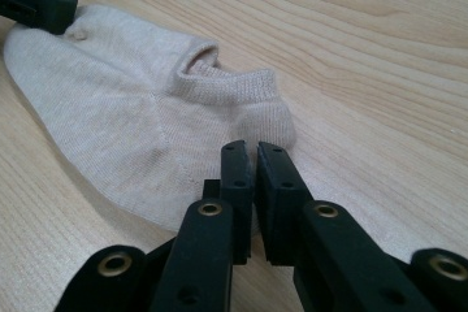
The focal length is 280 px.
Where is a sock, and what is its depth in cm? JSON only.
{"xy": [141, 105], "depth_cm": 12.3}
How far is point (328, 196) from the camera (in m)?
0.112
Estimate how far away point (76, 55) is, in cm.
14.7
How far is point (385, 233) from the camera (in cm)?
10.3
